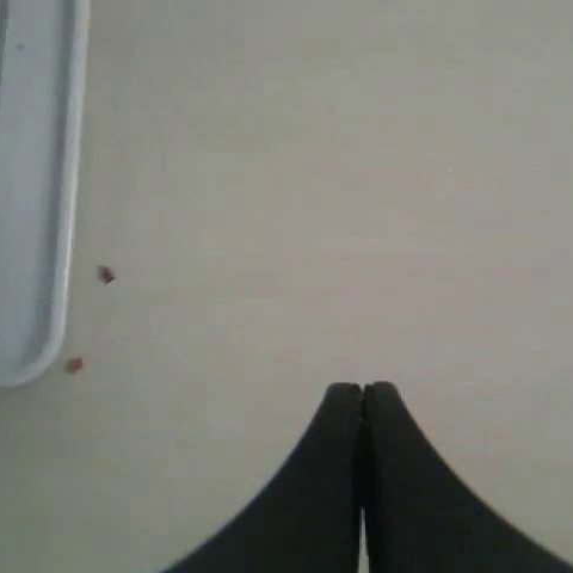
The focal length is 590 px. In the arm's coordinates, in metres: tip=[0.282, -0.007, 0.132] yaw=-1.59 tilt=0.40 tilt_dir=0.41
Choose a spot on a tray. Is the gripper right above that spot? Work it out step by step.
Tray: pixel (29, 214)
Going straight down, the gripper lands at: (411, 339)
Gap right in the image ~ -0.193 m
Gap up in the image ~ 0.055 m
Image right, in the arm's axes = (cos(yaw), sin(yaw)) = (cos(-1.59), sin(-1.59)) = (-0.019, -1.000)
Image up, in the arm's axes = (-sin(yaw), cos(yaw)) = (1.000, -0.019)
Move = gap right * image right + gap up * image up = -0.193 * (-0.019, -1.000) + 0.055 * (1.000, -0.019) = (0.059, 0.192) m
Goal = tip + move = (0.282, -0.007) + (0.059, 0.192) = (0.341, 0.185) m
Length of the move = sqrt(0.059**2 + 0.192**2) = 0.201 m
Lined up (within 0.02 m)? 0.201 >= 0.02, so no
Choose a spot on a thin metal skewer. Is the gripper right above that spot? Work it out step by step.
Thin metal skewer: pixel (2, 17)
Going straight down, the gripper lands at: (411, 339)
Gap right in the image ~ -0.217 m
Gap up in the image ~ 0.159 m
Image right, in the arm's axes = (cos(yaw), sin(yaw)) = (cos(-1.59), sin(-1.59)) = (-0.019, -1.000)
Image up, in the arm's axes = (-sin(yaw), cos(yaw)) = (1.000, -0.019)
Move = gap right * image right + gap up * image up = -0.217 * (-0.019, -1.000) + 0.159 * (1.000, -0.019) = (0.163, 0.214) m
Goal = tip + move = (0.282, -0.007) + (0.163, 0.214) = (0.445, 0.207) m
Length of the move = sqrt(0.163**2 + 0.214**2) = 0.269 m
Lined up (within 0.02 m)? 0.269 >= 0.02, so no
